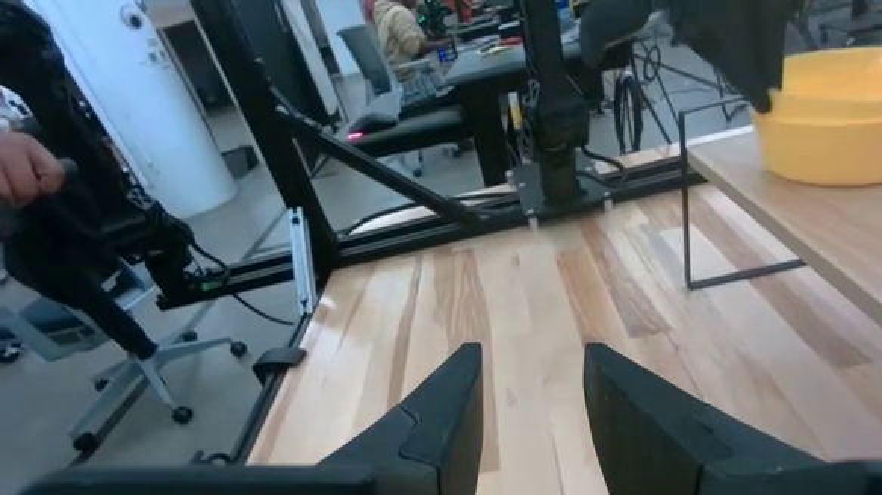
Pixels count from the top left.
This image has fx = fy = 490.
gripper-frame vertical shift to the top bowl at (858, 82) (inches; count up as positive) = +2.5
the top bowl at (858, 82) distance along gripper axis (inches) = 10.1
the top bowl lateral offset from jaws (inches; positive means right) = +9.4
